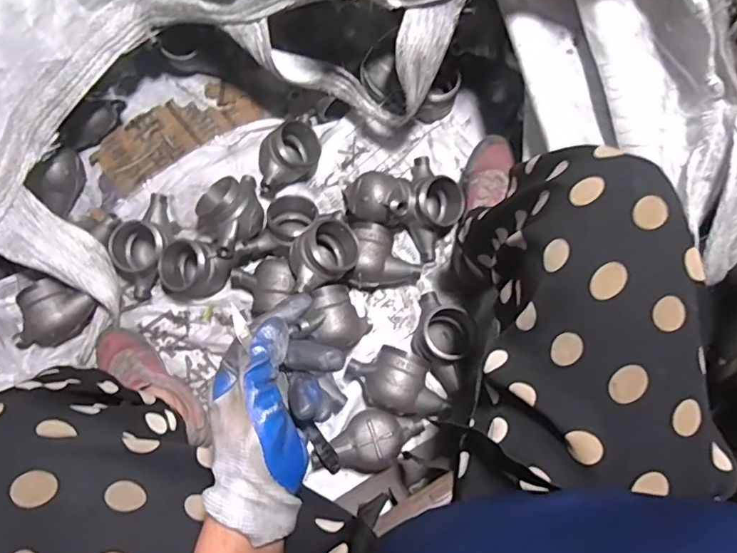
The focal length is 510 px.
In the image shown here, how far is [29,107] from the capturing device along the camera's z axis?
0.699 meters

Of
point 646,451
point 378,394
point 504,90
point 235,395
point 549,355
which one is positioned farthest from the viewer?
point 504,90

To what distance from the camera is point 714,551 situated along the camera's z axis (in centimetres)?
22.4

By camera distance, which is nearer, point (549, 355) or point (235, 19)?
point (549, 355)

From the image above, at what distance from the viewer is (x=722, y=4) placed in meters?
0.572

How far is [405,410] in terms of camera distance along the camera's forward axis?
0.720m

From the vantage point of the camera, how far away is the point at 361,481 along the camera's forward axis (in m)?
0.742

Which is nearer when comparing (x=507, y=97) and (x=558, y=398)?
(x=558, y=398)

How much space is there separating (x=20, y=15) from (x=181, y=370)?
0.535 metres

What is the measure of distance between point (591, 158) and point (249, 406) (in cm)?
33.2

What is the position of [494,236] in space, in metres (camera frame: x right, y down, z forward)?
(0.142, -0.044, 0.589)

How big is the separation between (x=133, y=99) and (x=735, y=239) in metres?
0.941

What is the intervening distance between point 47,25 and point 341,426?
2.285 ft

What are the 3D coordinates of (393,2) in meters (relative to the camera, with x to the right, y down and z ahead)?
(0.032, -0.369, 0.699)

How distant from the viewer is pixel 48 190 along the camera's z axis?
80.0cm

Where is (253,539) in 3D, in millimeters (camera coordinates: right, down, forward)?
(-70, 159, 301)

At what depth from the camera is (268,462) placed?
0.323 metres

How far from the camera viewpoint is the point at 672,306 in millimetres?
378

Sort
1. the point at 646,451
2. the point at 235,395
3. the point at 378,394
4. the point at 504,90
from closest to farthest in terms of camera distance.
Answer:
the point at 235,395 < the point at 646,451 < the point at 378,394 < the point at 504,90

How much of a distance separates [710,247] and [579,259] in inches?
15.31

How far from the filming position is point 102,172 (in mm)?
855

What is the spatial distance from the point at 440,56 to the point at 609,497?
0.601m

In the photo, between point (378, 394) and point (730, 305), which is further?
point (730, 305)
